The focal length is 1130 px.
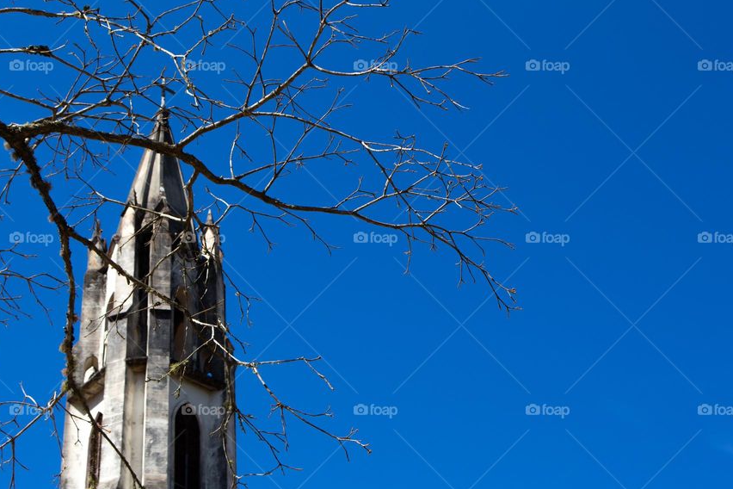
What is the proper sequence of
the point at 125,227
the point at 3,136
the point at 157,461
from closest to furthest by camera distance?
the point at 3,136 < the point at 157,461 < the point at 125,227

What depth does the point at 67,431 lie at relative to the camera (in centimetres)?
2452

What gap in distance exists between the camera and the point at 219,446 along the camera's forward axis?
2370 centimetres

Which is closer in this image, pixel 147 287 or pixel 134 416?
pixel 147 287

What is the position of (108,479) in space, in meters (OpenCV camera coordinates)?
(-5.09, 4.65, 22.18)

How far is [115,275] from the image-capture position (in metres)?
26.6

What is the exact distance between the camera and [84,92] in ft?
21.0

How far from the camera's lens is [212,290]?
25623mm

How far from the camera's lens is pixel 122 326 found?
24.3 m

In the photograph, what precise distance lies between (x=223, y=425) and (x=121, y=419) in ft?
57.4

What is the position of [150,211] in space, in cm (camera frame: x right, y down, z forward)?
(-119, -18, 622)

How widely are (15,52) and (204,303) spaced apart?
61.6 ft

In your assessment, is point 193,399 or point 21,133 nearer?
point 21,133

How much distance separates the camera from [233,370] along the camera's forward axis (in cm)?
765

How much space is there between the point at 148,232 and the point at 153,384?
3.76 m

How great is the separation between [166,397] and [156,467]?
5.45 feet

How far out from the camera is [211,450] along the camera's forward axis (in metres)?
23.4

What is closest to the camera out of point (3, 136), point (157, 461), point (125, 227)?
point (3, 136)

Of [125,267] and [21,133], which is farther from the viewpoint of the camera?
[125,267]

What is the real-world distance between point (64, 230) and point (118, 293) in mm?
19607

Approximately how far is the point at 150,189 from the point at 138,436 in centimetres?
635

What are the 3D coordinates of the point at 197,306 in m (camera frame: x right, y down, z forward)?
(-3.66, 1.33, 24.37)

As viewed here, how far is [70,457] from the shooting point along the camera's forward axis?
79.5ft
